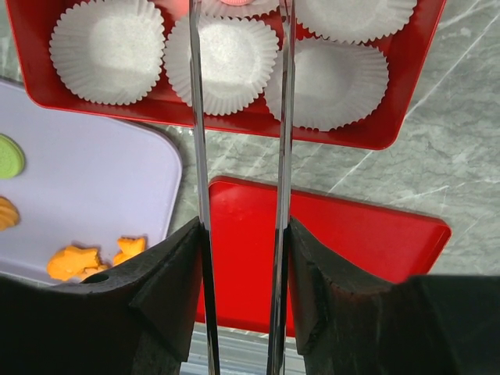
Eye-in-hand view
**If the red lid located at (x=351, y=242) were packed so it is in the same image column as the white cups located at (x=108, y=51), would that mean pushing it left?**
yes

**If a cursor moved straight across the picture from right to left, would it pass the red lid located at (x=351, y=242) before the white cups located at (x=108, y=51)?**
yes

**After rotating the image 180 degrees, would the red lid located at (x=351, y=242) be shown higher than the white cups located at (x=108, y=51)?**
yes

